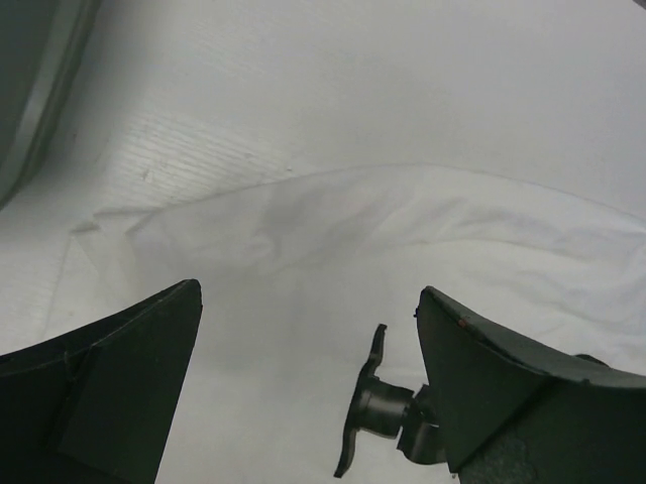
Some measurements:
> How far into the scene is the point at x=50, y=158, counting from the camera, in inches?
The depth is 8.6 in.
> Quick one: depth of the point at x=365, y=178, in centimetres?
25.8 cm.
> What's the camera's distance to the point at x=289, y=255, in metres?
Its depth is about 0.254 m.
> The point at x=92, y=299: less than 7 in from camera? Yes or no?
no
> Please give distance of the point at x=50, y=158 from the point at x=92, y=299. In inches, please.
Best guess: 3.3 in.
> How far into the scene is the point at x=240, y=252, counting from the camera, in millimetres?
Its depth is about 246 mm.
